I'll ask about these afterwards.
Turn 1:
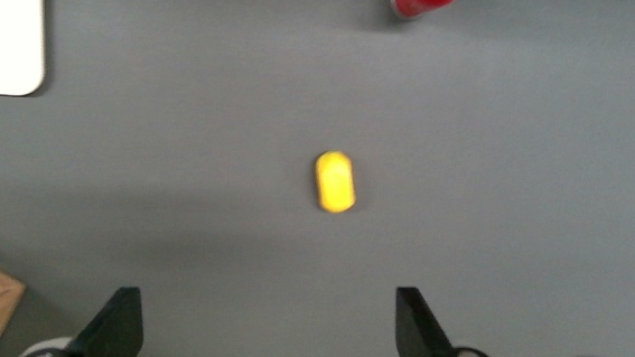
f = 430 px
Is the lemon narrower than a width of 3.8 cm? No
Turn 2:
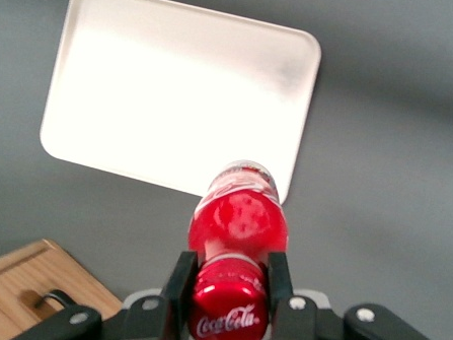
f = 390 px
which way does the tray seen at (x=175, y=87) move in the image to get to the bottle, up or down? Down
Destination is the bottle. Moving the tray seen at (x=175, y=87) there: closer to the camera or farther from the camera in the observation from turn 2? Closer
